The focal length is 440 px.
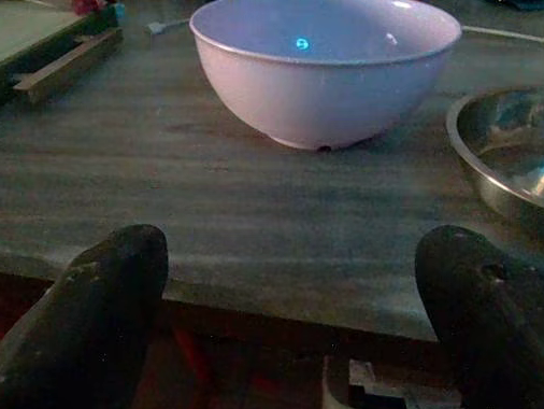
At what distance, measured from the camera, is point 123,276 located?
0.07 metres

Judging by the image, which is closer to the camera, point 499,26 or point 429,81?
point 429,81

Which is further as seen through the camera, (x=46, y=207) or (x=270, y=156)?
(x=270, y=156)

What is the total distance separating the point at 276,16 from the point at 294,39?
18 millimetres

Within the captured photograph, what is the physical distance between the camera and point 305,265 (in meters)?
0.18

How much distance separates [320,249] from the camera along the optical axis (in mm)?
184

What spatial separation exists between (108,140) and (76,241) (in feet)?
0.29

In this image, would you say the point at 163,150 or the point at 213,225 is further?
the point at 163,150

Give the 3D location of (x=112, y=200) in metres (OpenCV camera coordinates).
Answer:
(-0.077, -0.002, 0.209)

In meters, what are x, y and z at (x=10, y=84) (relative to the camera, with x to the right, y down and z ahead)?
(-0.182, -0.083, 0.304)

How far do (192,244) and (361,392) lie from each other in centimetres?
52.1

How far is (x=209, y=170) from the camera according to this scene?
23.1cm

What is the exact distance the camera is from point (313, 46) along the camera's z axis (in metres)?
0.29

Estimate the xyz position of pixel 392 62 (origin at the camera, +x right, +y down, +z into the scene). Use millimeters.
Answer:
(50, -58, 184)

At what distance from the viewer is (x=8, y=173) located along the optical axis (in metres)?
0.23

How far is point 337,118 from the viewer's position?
20.8 cm

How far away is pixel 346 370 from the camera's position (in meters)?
0.63

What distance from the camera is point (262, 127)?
8.99 inches

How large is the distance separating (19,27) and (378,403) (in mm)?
611

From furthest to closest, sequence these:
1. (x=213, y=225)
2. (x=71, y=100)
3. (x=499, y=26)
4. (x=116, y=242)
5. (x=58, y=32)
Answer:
(x=499, y=26), (x=58, y=32), (x=71, y=100), (x=213, y=225), (x=116, y=242)

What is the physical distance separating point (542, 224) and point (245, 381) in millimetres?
794

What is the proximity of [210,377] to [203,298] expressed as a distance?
29.20 inches

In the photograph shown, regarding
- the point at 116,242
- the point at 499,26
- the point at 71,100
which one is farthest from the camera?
the point at 499,26
